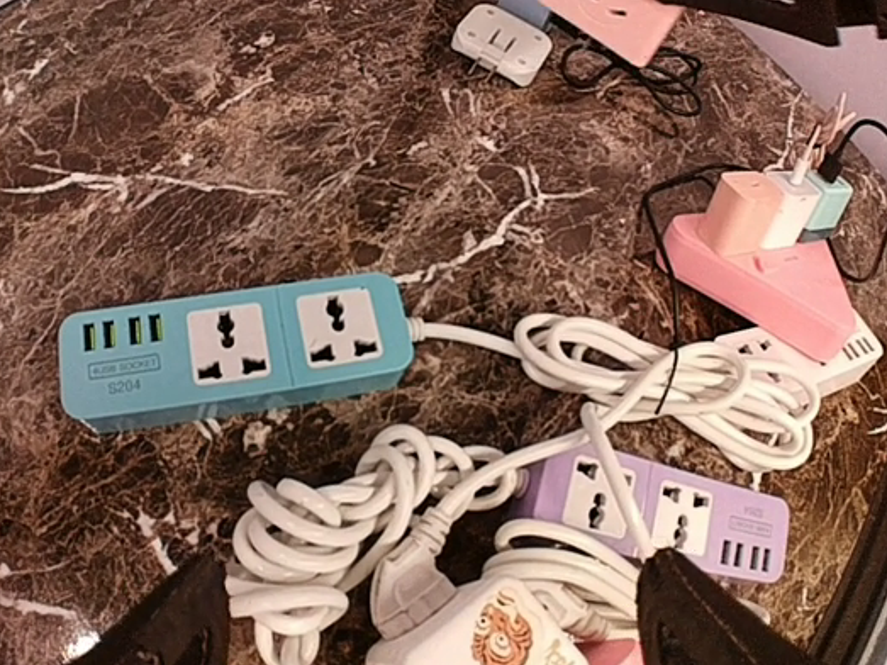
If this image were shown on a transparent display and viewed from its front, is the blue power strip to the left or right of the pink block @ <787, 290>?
left
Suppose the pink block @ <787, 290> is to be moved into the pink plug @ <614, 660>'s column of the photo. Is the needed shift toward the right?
no
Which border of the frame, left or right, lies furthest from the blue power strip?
right
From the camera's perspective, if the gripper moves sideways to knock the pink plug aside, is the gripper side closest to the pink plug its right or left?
right
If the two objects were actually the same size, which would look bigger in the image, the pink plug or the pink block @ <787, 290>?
the pink plug
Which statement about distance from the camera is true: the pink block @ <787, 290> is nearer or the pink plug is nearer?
the pink plug is nearer
